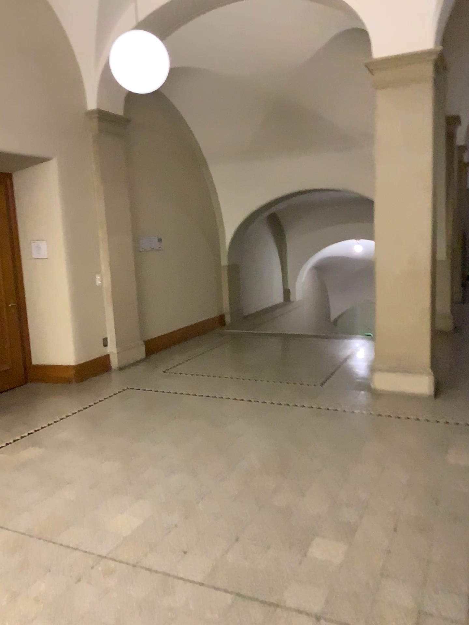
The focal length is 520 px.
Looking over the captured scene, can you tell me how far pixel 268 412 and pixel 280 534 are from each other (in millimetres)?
1969

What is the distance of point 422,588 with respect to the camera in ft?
8.02

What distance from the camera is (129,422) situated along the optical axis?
476 cm

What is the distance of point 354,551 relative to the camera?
2730mm

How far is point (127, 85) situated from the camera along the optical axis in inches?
171

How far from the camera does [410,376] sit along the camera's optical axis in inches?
195

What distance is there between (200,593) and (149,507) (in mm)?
887

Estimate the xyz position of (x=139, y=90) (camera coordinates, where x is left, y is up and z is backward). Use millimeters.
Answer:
(801, 1831, -4402)

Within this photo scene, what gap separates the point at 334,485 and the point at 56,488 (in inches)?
74.8

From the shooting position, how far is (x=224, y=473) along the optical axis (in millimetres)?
3689

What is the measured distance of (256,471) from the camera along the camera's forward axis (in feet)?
12.2

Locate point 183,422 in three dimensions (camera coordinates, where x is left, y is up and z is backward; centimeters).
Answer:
(46, -106, -472)

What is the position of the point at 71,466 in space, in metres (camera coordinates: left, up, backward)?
(1.22, -1.21, -3.90)

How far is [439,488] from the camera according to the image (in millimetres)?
3334

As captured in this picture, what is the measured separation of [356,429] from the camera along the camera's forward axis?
14.3ft

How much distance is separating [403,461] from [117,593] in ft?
7.17
